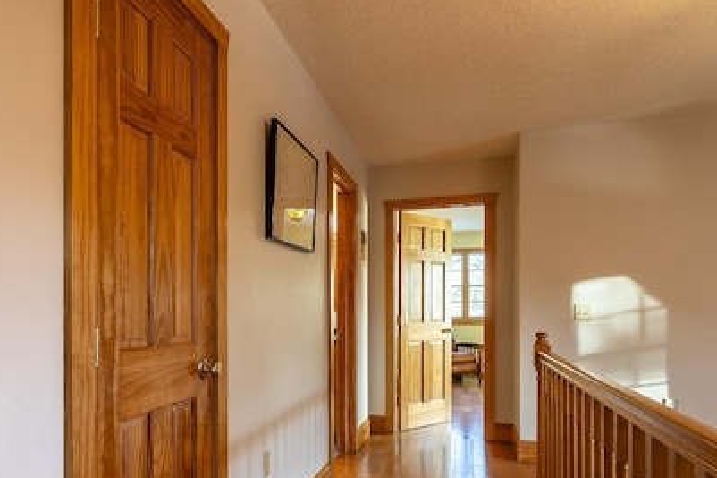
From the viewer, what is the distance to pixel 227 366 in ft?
5.98

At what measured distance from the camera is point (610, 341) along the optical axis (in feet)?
13.2

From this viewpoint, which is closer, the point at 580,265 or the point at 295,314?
the point at 295,314

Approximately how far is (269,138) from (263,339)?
2.85 feet

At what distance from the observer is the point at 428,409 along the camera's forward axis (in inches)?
201

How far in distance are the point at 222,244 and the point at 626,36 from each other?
223cm

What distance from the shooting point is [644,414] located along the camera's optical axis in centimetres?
122

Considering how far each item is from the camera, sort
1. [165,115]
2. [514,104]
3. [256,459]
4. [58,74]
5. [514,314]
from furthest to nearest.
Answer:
1. [514,314]
2. [514,104]
3. [256,459]
4. [165,115]
5. [58,74]

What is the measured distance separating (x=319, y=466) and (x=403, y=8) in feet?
7.92

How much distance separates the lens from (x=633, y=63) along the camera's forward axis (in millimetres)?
3170

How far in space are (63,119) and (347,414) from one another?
3.37m

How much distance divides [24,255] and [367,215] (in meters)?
4.03

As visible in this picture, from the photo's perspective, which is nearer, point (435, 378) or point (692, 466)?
point (692, 466)

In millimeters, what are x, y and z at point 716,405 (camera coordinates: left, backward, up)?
(-2356, -3816, -1133)

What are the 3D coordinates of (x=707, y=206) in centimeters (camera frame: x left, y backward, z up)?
(-232, -400, 19)

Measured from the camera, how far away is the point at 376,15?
2.48 metres

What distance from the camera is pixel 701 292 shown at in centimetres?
394

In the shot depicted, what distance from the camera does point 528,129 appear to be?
421cm

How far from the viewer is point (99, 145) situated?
1.16 metres

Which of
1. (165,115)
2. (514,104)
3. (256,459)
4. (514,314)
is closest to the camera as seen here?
(165,115)

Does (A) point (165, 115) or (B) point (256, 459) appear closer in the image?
(A) point (165, 115)

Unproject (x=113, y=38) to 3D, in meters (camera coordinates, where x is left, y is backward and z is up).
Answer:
(0.59, -1.25, 0.47)

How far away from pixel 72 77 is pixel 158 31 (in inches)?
18.9
